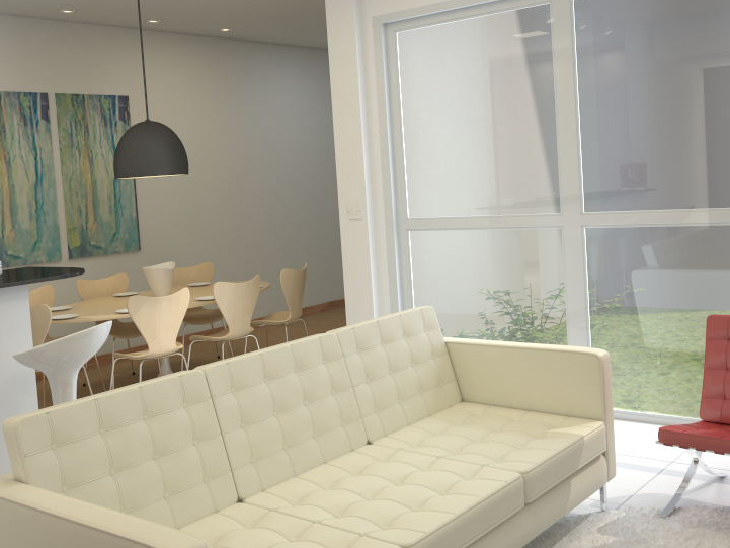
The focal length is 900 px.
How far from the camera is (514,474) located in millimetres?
3421

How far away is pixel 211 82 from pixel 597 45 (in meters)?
5.03

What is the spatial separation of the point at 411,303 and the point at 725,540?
3.01 meters

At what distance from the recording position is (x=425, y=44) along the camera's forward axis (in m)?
6.12

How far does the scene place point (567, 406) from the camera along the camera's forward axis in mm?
4164

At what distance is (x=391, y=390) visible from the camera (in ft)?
13.4

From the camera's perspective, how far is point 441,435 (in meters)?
4.02

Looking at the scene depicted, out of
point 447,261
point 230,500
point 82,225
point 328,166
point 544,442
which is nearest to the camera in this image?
point 230,500

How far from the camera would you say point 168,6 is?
7679 mm

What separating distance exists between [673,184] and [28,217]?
5.27 metres

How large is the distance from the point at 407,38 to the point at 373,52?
0.27 metres

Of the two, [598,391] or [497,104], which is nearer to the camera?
[598,391]

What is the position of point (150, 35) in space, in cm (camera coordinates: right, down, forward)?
(-213, -236, 871)

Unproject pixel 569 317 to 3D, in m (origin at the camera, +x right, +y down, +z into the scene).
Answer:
(1.28, 0.27, 5.74)

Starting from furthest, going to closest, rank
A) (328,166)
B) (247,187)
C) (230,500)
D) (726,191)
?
(328,166)
(247,187)
(726,191)
(230,500)

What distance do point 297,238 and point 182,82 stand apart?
2.39 meters

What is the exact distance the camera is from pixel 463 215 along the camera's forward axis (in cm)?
612

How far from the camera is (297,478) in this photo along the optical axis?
11.4ft

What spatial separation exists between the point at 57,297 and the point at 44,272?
365 cm

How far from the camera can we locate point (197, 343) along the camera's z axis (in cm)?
919

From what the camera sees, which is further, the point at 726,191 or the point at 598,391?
the point at 726,191

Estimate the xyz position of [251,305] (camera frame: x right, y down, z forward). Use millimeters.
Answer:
(-868, 239, 6828)

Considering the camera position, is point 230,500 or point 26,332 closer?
point 230,500
